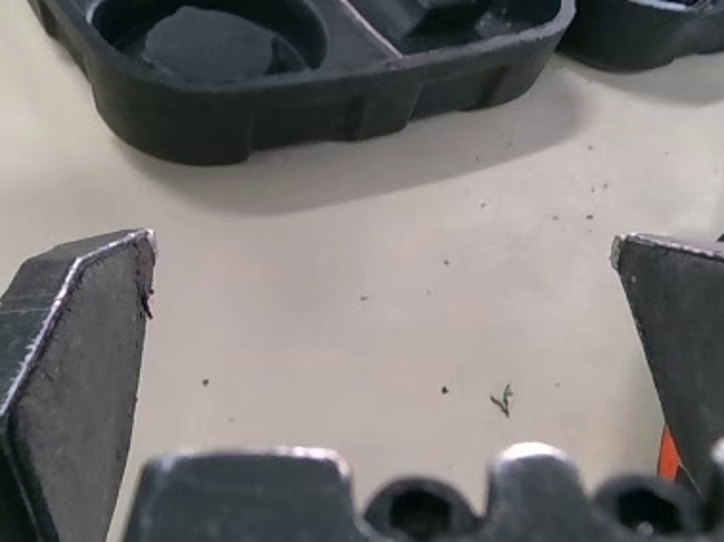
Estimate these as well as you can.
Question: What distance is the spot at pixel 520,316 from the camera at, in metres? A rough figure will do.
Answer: Approx. 0.17 metres

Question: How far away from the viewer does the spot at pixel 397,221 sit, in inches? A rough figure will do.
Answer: Approx. 7 inches

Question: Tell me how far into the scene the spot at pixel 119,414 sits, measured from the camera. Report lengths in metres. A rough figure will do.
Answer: Approx. 0.09 metres

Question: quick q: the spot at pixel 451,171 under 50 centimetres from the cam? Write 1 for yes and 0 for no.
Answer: 1

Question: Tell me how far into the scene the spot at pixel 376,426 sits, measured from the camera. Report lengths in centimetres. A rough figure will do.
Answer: Approx. 15 centimetres

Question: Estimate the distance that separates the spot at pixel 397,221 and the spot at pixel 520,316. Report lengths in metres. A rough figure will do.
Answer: Approx. 0.04 metres

